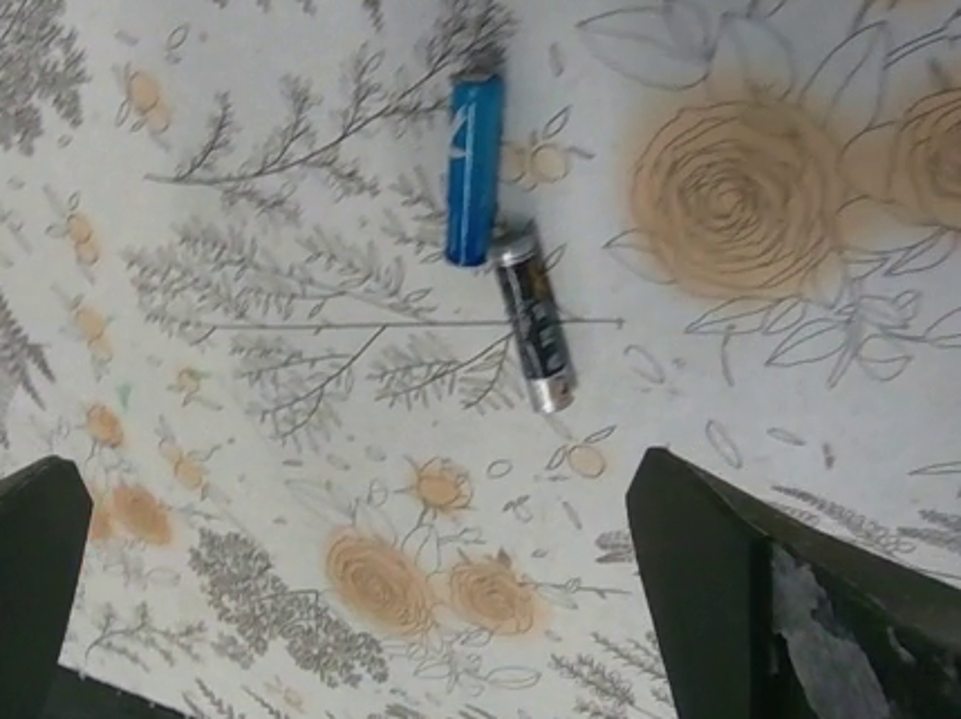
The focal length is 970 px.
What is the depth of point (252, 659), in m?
0.374
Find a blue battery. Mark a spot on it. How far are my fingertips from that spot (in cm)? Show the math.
Where the fingertips would meet: at (357, 470), depth ≈ 14.9 cm
Blue battery: at (476, 88), depth ≈ 19.5 cm
Ahead = object depth - fingertip depth = 19.5 - 14.9 = 4.6 cm
Right of the fingertips ≈ 2.4 cm
Down from the fingertips ≈ -7.1 cm
Distance = √(ahead² + right² + down²) = √(4.6² + 2.4² + (-7.1)²) = 8.8 cm
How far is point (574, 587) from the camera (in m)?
0.260
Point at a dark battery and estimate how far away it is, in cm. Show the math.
Position in the image: (516, 256)
Edge pixels: (508, 229), (561, 407)
Size in the image = √((561 - 508)² + (407 - 229)²) = 186 px
Real size ≈ 4.3 cm
Distance = focal length · real size / size in the image = 970 · 4.3 / 186 = 22.4 cm
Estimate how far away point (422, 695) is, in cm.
32.3
